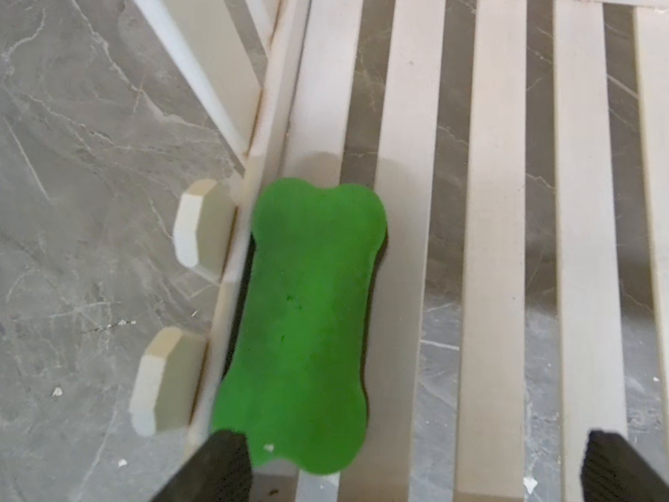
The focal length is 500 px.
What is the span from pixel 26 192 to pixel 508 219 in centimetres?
29.1

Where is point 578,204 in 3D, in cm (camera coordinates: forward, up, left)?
(16.0, 1.5, -8.4)

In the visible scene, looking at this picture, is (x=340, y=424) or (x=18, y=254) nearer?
(x=340, y=424)

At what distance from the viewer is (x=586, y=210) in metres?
0.159

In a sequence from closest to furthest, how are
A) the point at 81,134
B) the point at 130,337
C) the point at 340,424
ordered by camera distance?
1. the point at 340,424
2. the point at 130,337
3. the point at 81,134

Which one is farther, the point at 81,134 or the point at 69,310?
the point at 81,134

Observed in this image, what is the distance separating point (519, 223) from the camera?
6.33 inches

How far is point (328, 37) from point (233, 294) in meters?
0.097

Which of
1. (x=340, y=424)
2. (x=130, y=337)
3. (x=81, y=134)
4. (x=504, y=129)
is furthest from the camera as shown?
(x=81, y=134)

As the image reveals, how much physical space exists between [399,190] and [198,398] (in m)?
0.083

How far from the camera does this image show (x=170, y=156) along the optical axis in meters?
0.322

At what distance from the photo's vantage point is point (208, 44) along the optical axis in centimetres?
11.7

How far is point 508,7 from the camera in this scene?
17.8cm

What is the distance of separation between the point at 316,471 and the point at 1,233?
0.895 ft

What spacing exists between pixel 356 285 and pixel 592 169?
0.093 metres

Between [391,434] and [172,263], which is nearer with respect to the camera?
[391,434]

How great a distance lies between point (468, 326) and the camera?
156 millimetres

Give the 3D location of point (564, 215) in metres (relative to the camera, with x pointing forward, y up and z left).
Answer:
(0.160, 0.011, -0.079)

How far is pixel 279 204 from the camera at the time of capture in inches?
5.90

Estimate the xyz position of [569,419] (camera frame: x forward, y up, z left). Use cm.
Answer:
(14.6, -4.6, -7.0)

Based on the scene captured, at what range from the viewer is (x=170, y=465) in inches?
11.24

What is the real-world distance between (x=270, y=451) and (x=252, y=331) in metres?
0.028

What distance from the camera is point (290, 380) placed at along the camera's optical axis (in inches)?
5.38
